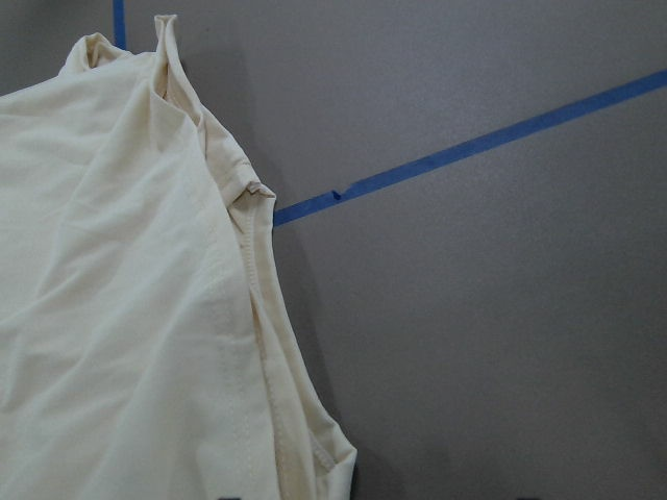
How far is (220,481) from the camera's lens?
0.211m

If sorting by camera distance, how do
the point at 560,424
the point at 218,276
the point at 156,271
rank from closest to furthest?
the point at 560,424
the point at 218,276
the point at 156,271

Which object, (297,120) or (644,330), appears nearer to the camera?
(644,330)

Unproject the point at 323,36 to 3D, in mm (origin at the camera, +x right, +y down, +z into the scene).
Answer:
(-8, -147, 335)

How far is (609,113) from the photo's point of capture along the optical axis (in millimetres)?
257

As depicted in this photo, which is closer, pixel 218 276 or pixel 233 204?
pixel 218 276

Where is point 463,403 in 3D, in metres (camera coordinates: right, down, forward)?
(0.057, 0.069, 0.214)

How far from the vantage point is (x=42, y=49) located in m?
0.417

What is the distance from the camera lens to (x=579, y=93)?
10.49 inches

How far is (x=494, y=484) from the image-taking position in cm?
19.7

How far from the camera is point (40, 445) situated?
0.234 metres

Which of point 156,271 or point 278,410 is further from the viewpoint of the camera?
point 156,271

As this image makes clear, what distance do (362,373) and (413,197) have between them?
0.099m

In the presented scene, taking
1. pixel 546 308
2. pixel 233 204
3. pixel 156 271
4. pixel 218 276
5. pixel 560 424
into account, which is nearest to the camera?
pixel 560 424

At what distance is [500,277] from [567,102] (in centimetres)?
11.1

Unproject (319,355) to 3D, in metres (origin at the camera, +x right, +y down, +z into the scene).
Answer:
(-0.008, 0.053, 0.238)

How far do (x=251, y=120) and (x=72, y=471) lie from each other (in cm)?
22.2

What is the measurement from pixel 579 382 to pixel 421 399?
6.8cm

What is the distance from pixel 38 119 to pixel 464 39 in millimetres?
300

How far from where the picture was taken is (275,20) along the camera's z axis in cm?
35.5

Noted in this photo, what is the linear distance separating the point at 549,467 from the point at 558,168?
145 millimetres

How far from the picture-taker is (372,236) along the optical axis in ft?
0.852

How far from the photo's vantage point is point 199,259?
25.6cm
